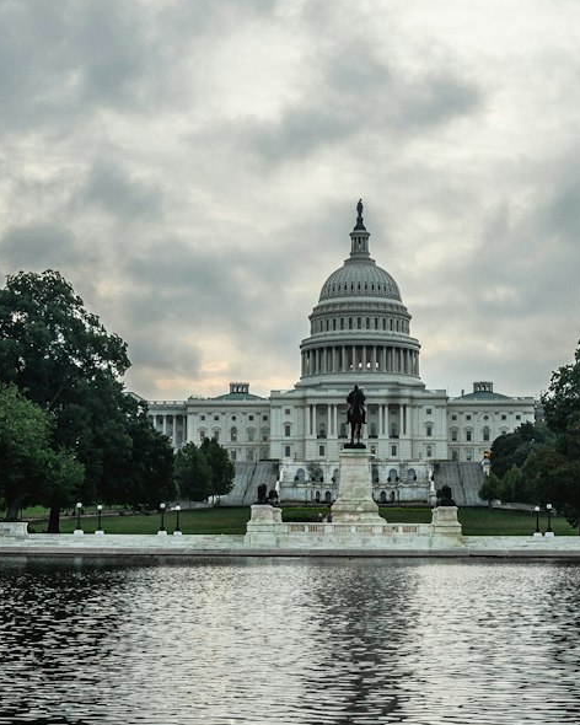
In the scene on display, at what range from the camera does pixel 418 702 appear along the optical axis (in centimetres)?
1611

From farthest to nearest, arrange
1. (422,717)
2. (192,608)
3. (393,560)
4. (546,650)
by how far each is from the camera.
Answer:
(393,560) → (192,608) → (546,650) → (422,717)

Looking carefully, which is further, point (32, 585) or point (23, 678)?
point (32, 585)

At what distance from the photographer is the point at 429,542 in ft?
241

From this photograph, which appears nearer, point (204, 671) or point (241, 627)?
point (204, 671)

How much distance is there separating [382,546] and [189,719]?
60.2 m

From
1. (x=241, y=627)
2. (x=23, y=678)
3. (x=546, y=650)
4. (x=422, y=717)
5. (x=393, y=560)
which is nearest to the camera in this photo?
(x=422, y=717)

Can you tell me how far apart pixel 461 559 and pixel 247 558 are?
32.8ft

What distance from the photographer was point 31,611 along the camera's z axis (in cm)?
3053

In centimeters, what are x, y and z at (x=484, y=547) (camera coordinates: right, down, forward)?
(1001, 953, 7143)

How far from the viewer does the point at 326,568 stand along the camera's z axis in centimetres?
5558

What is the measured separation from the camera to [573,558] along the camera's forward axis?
64.9 m

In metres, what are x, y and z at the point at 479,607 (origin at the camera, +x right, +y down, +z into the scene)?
(4.35, 5.63, 31.85)

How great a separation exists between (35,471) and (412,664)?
59110mm

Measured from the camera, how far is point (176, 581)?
146 feet

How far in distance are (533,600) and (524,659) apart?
1422 cm

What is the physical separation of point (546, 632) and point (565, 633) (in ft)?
1.36

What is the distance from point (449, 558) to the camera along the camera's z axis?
218ft

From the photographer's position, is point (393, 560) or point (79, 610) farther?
point (393, 560)

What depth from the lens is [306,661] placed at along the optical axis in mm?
20486

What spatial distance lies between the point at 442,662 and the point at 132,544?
169 feet

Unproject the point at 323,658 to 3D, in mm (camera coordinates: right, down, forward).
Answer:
(512, 4459, 21005)

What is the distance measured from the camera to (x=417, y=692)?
16.9 meters
